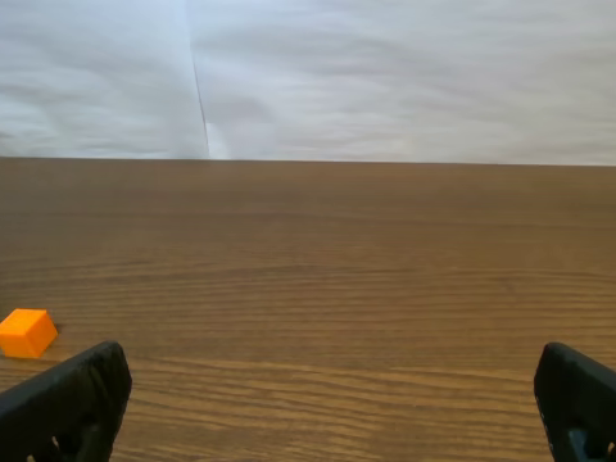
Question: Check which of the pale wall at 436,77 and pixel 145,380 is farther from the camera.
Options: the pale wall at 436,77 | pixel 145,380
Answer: the pale wall at 436,77

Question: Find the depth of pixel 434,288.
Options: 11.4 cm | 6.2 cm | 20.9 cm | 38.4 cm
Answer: 38.4 cm

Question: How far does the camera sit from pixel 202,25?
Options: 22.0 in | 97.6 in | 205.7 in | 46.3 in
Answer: 22.0 in

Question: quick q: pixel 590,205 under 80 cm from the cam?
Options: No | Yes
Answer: Yes

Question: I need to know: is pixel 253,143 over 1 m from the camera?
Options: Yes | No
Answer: No

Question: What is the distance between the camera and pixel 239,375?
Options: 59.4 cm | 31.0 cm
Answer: 31.0 cm

